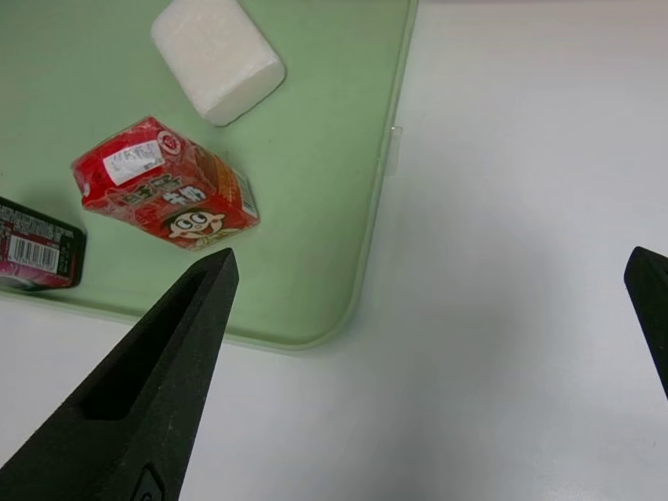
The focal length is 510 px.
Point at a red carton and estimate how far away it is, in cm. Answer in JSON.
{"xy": [156, 183], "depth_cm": 23.6}
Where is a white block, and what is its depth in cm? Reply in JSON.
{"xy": [222, 60], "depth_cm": 30.9}
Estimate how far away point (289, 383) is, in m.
0.286
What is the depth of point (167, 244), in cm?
32.2
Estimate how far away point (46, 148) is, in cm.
36.3
